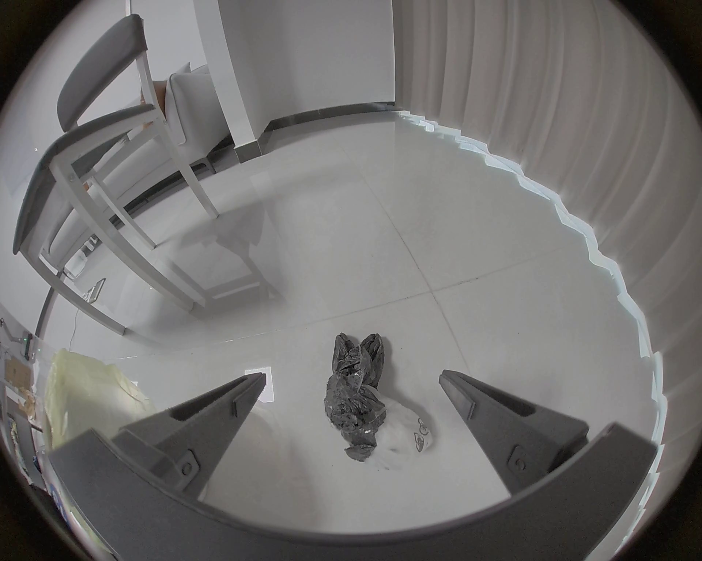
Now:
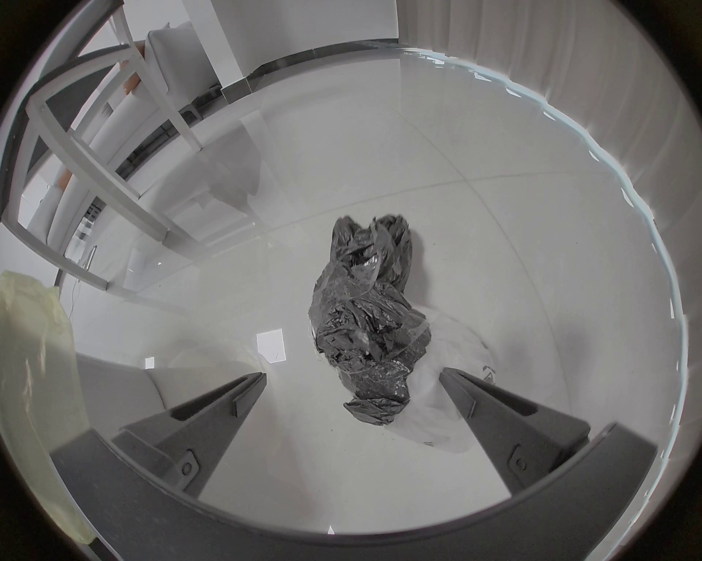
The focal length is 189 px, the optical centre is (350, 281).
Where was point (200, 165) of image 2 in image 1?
[218, 238]
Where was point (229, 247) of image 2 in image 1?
[256, 335]
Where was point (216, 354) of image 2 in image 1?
[251, 415]
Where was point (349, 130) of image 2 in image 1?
[346, 234]
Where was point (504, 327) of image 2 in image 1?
[443, 404]
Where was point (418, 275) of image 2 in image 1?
[388, 370]
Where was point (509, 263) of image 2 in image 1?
[453, 359]
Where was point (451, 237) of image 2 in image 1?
[412, 343]
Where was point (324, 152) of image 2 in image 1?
[327, 258]
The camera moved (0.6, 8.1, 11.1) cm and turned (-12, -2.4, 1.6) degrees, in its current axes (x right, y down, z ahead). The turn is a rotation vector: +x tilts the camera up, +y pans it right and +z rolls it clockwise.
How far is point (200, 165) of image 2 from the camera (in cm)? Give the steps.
Same point in image 1: (218, 238)
Lens distortion: too large to triangulate
Depth ≈ 36.4 cm
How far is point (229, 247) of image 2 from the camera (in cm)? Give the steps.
Same point in image 1: (256, 335)
Lens distortion: too large to triangulate
Depth ≈ 22.6 cm
